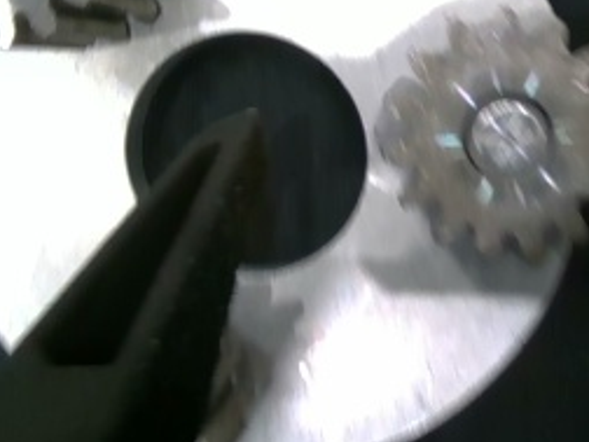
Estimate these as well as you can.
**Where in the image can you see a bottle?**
This photo doesn't show any bottle.

**Camera distance of the planetary gears @ 501,146?**
From the lens, the planetary gears @ 501,146 are about 121 millimeters away.

